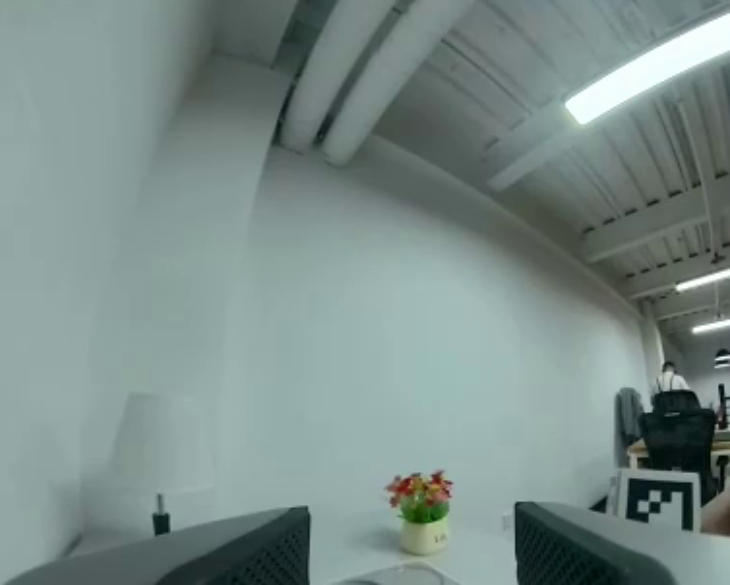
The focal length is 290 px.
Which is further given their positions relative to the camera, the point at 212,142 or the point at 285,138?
the point at 285,138

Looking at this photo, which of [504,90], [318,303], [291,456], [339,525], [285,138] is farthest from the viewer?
[504,90]

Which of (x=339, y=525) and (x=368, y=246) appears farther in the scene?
(x=368, y=246)

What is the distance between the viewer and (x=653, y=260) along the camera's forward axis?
8.610 feet

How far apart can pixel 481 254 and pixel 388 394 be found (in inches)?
44.82

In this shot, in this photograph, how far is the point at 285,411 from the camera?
40.91 inches

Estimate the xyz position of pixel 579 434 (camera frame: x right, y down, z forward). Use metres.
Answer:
(1.728, 1.092, 1.775)

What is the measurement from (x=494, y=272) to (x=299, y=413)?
1.498 metres

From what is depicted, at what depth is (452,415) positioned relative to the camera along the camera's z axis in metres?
1.335

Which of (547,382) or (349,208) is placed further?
(547,382)

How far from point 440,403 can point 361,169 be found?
1.332 meters

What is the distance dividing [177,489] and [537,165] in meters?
2.354

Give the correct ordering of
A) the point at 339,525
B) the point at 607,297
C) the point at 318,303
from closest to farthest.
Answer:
1. the point at 339,525
2. the point at 318,303
3. the point at 607,297

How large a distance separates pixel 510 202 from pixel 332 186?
1.406 m

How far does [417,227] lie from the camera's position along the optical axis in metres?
1.659

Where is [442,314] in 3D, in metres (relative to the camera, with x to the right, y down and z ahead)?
(0.412, 0.113, 1.524)

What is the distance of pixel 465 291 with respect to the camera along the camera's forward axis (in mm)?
1662

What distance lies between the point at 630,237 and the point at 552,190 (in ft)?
3.028

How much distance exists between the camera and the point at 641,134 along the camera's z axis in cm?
152.6

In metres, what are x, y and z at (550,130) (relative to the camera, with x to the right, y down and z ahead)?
(1.116, -1.078, 1.572)

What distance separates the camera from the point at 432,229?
170.9 cm

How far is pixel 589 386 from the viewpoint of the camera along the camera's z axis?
203.0 centimetres

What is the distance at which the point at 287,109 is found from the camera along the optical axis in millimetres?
1320
